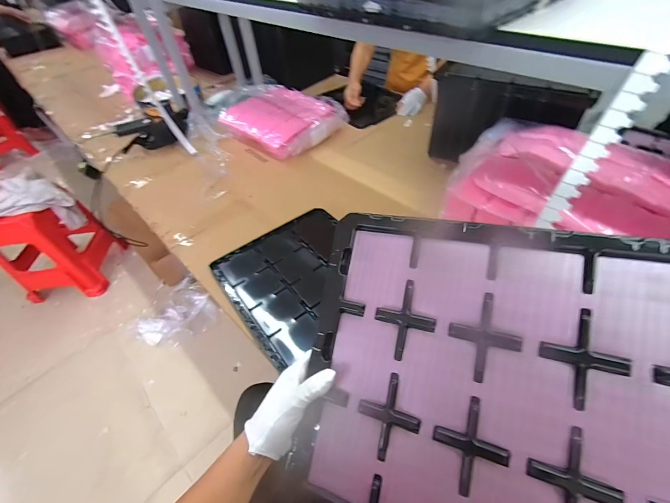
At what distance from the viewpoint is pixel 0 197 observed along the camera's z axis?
55.85 inches

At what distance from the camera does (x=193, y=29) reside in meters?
1.834

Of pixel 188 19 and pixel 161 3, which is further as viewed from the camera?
pixel 188 19

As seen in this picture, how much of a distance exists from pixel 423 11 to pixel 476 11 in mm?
76

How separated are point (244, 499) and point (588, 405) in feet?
1.208

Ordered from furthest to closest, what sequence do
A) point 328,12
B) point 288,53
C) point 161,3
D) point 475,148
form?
point 288,53, point 161,3, point 475,148, point 328,12

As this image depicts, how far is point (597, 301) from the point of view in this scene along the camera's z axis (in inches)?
11.47

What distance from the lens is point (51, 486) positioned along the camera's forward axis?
3.677 ft

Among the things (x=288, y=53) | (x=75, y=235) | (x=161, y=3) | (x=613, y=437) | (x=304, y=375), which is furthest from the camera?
(x=75, y=235)

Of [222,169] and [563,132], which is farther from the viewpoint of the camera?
[222,169]

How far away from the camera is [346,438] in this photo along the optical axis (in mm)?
353

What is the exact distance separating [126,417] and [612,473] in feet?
4.940

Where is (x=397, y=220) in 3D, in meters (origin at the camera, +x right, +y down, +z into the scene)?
(0.076, -0.038, 0.378)

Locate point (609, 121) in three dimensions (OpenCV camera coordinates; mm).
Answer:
(335, -159, 383)

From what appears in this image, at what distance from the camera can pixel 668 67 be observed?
1.085 ft

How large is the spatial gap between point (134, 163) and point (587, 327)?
135.1 centimetres

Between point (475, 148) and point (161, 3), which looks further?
point (161, 3)

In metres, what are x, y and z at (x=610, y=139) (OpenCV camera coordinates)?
(0.344, -0.140, 0.391)

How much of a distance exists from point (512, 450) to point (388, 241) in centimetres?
23.9

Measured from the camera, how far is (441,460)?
31.3 centimetres

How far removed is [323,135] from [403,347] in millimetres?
965

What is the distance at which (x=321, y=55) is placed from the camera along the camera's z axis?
5.114 feet

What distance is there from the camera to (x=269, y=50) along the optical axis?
1402 mm
